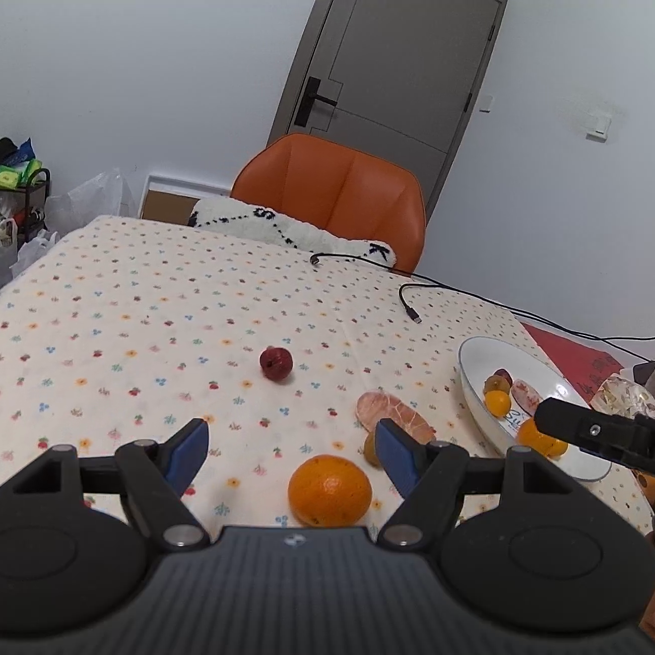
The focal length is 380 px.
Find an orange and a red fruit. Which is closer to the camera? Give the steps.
Orange: pixel (329, 489), depth ≈ 17.0 cm
Red fruit: pixel (276, 362), depth ≈ 27.1 cm
Depths: 17.0 < 27.1
Closer to the camera: orange
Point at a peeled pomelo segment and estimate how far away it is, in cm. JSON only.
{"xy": [374, 405], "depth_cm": 26.5}
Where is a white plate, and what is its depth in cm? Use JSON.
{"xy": [483, 355], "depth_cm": 36.3}
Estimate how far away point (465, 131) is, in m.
1.48
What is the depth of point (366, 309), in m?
0.43
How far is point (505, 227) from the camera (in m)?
1.22
